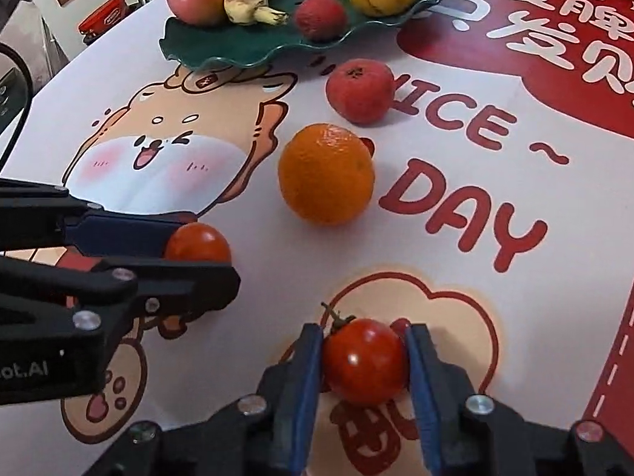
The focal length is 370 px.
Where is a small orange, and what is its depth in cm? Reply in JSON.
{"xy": [327, 174], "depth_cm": 13.3}
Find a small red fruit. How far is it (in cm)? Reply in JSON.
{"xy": [360, 90], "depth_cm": 16.7}
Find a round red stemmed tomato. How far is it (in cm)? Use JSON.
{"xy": [363, 358], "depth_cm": 10.2}
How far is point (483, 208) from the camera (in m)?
0.155
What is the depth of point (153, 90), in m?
0.246
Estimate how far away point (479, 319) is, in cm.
13.1
